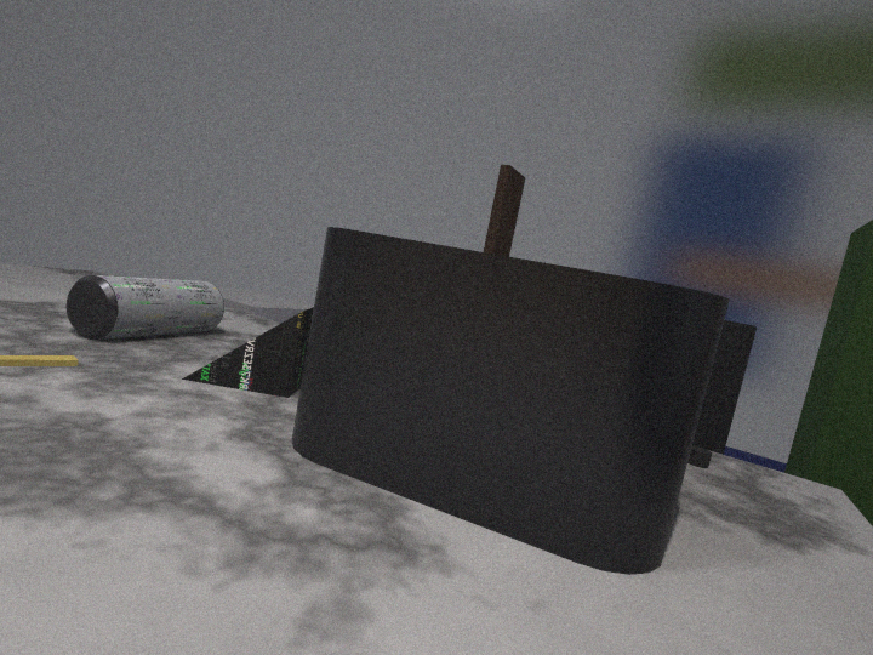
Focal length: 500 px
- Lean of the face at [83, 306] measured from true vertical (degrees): 0 degrees
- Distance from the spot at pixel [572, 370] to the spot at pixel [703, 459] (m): 0.246 m
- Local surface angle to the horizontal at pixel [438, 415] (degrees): 90 degrees
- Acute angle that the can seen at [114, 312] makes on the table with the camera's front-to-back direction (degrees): 15 degrees
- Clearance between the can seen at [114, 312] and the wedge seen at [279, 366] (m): 0.067 m
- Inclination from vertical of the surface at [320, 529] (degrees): 90 degrees
